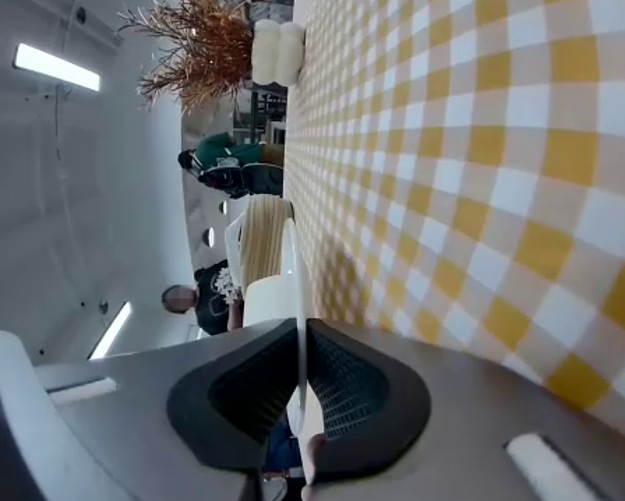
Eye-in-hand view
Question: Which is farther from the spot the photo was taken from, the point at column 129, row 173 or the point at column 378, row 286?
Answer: point at column 129, row 173

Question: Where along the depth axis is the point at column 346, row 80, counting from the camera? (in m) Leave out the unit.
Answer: 0.12

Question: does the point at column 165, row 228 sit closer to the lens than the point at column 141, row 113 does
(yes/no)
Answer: No.

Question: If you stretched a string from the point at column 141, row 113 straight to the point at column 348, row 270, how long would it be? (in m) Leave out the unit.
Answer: 3.94

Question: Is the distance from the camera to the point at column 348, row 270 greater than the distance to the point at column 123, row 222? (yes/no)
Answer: No.

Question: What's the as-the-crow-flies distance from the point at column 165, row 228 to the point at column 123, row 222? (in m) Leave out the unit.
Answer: 0.74

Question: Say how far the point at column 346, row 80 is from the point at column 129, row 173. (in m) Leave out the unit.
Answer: 3.95

